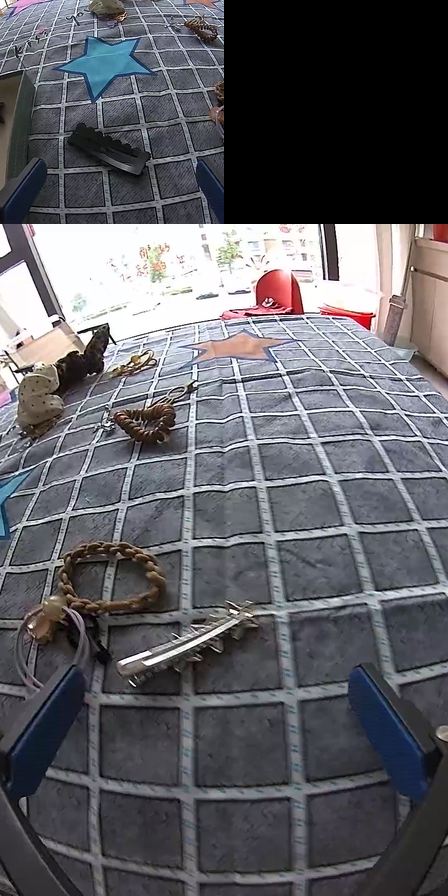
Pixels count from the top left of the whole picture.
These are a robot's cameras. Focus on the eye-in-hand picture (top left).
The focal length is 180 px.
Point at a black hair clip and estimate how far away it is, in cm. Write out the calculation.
Position in the image: (109, 149)
Opposite edges: (103, 162), (113, 138)
Size in pixels = √((113 - 103)² + (162 - 138)²) = 26 px
Real size ≈ 2.5 cm
Distance from the camera = focal length × real size / size in pixels = 180 × 2.5 / 26 = 17.3 cm
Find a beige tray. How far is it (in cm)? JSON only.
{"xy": [23, 118], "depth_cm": 17.4}
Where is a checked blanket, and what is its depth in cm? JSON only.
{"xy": [177, 72], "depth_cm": 22.3}
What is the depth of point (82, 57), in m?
0.253
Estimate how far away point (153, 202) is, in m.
0.141
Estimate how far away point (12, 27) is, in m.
0.344
